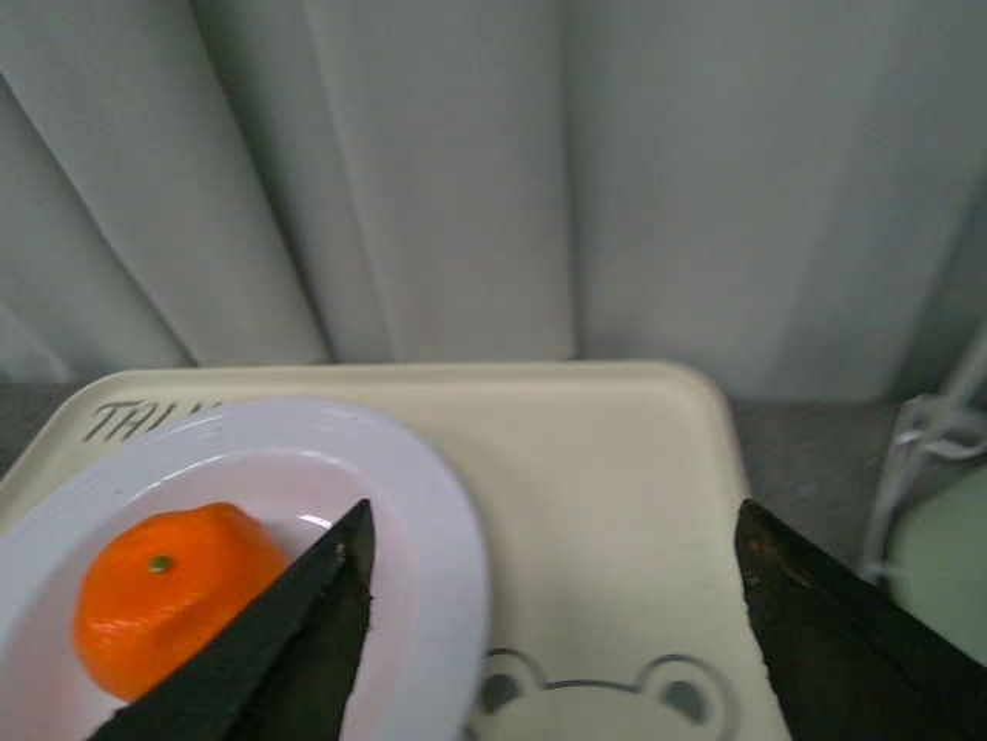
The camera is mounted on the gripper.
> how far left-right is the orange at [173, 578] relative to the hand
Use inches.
About 4.7 in left, I think.
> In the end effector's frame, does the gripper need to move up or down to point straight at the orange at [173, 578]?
It's down.
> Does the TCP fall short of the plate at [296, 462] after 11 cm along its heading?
yes
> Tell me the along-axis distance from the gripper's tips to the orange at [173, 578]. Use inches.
Approximately 2.8 in.
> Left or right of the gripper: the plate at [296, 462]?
I'd say left.
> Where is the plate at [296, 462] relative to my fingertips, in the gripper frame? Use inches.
It's 4.0 in left, 4.3 in down and 6.1 in forward in the gripper's frame.
